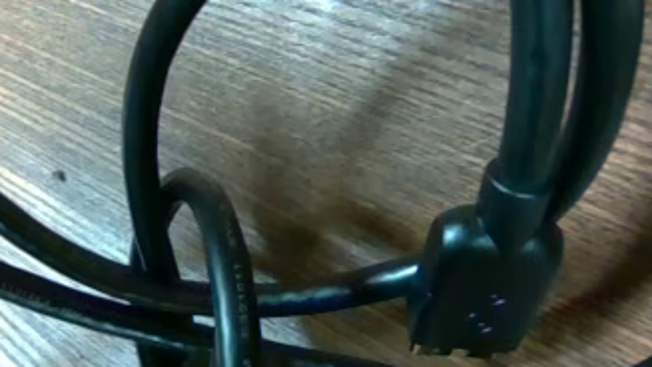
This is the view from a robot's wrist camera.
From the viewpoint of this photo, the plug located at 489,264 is 8.0 cm away.
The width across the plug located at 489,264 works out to 1.6 cm.
